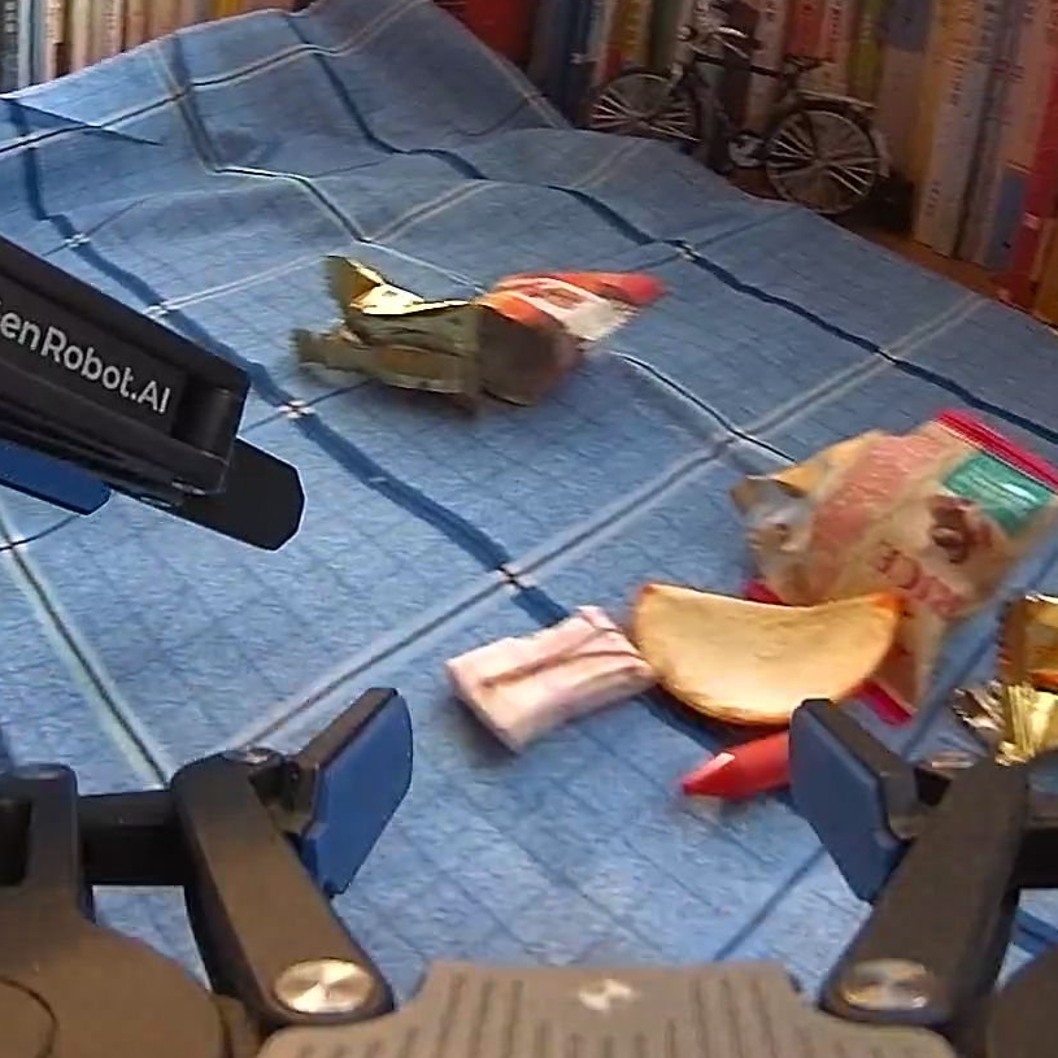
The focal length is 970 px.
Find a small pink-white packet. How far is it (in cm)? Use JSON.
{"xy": [548, 675], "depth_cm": 22.5}
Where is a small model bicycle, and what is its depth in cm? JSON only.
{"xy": [738, 116], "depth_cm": 54.7}
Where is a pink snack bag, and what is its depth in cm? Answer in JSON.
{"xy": [908, 505], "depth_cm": 24.3}
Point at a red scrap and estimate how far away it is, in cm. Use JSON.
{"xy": [738, 765], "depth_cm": 20.8}
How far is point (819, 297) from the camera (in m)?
0.43
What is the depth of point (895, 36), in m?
0.49
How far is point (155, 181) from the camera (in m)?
0.49
